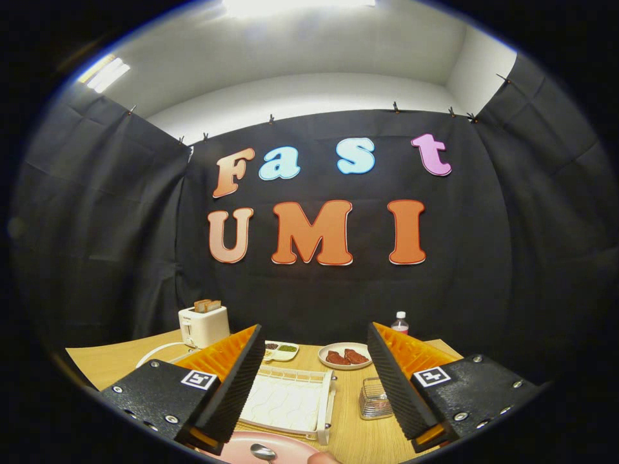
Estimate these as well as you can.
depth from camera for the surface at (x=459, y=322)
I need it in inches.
The depth is 24.7 inches.

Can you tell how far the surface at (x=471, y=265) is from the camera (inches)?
It's roughly 26.2 inches from the lens.

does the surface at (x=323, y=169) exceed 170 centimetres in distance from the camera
Nope

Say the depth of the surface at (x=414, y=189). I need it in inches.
Its depth is about 31.6 inches.

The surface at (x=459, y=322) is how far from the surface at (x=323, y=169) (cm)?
Looks like 98.4 centimetres.

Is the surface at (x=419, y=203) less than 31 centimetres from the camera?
Nope

